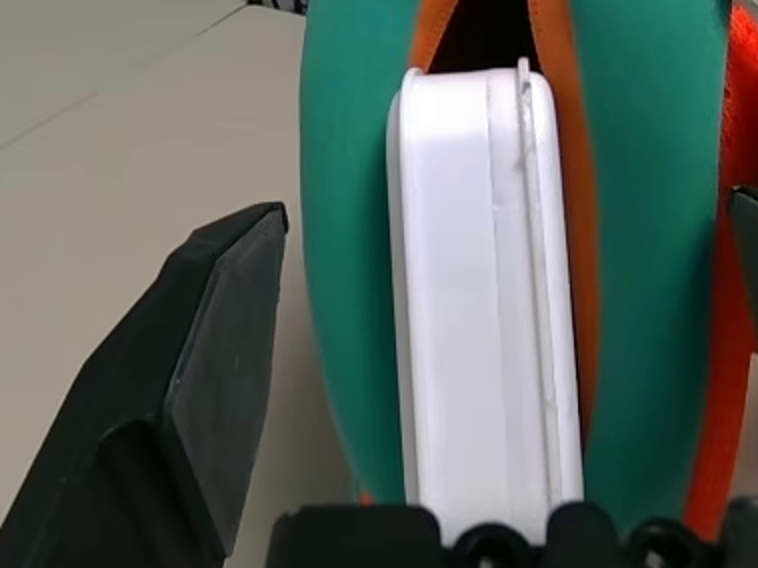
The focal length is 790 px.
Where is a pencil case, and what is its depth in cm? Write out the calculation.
Position in the image: (483, 291)
Edges: (394, 310), (568, 298)
Apparent size = sqrt((568 - 394)^2 + (310 - 298)^2) = 174 px
Physical size: about 2.8 cm
Distance from the camera = focal length * physical size / apparent size = 790 * 2.8 / 174 = 12.7 cm
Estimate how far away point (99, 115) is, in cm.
53.4
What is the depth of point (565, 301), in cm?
13.0
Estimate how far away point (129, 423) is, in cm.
7.7
